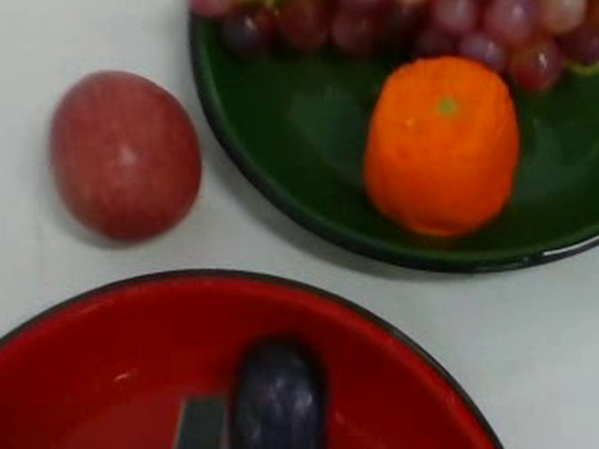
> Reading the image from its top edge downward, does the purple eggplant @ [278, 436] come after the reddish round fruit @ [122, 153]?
yes
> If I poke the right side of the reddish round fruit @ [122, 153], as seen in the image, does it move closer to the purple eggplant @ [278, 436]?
no
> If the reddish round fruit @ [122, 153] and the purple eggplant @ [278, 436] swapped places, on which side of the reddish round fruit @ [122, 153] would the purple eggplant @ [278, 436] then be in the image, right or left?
left
